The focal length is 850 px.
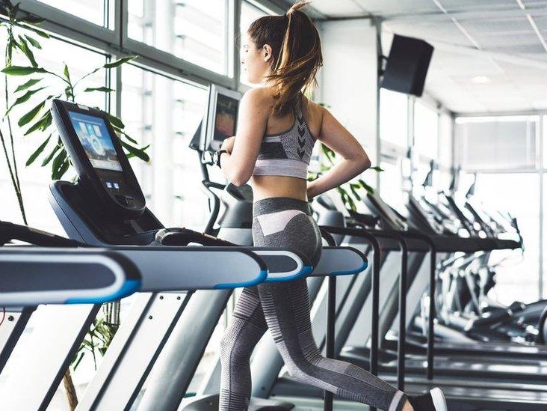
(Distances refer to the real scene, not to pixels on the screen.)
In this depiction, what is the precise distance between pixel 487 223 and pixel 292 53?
5.69 metres

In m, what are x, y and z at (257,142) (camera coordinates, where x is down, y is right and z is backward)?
(-0.15, -0.04, -2.09)

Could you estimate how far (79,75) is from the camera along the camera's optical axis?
3.99 meters

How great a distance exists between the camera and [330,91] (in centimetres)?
688

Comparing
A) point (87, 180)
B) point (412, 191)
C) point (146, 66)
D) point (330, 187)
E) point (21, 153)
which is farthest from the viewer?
point (412, 191)

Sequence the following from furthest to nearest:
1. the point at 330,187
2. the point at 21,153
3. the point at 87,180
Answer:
1. the point at 21,153
2. the point at 330,187
3. the point at 87,180

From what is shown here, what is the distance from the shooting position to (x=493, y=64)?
8.06 m

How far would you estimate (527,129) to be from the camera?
10.5m

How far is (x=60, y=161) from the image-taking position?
2780 mm

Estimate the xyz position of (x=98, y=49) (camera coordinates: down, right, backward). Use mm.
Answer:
(-730, -823, -4006)

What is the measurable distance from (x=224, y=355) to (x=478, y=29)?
17.2ft

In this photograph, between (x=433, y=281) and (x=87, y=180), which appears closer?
(x=87, y=180)

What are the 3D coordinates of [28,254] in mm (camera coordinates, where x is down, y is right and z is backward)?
(60, -302, -1051)

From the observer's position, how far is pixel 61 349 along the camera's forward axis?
2.08 meters

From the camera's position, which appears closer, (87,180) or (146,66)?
(87,180)

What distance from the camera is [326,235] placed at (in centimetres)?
282

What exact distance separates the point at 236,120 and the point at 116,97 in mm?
1337

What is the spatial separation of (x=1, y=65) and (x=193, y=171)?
1718mm

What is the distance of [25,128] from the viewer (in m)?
3.74

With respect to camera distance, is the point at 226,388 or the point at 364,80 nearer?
the point at 226,388

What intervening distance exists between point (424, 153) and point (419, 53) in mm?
3580

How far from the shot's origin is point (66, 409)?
4.02 metres

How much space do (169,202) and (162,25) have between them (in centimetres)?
98
